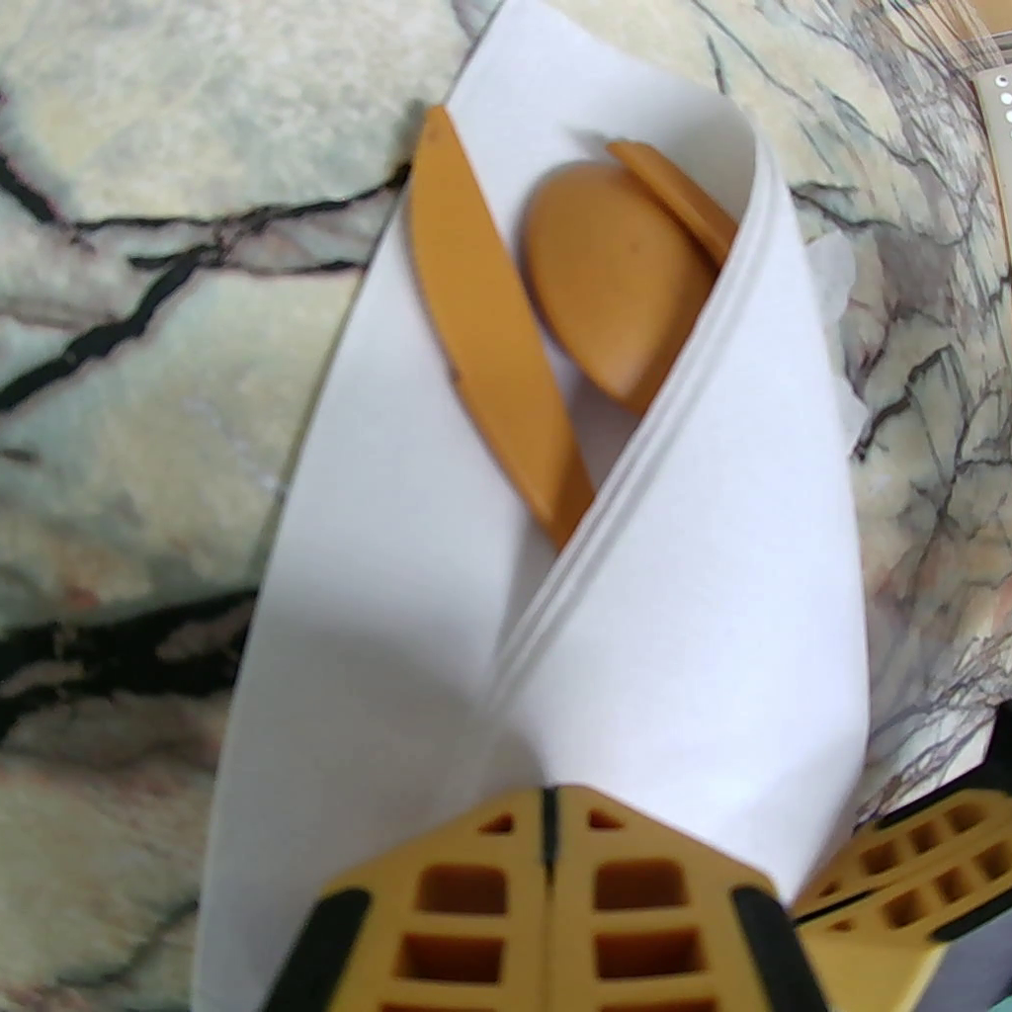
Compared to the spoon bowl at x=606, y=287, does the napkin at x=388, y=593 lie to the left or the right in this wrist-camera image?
Left
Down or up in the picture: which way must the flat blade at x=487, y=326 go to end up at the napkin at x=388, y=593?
Down
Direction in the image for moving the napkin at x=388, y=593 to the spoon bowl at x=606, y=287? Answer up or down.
Up
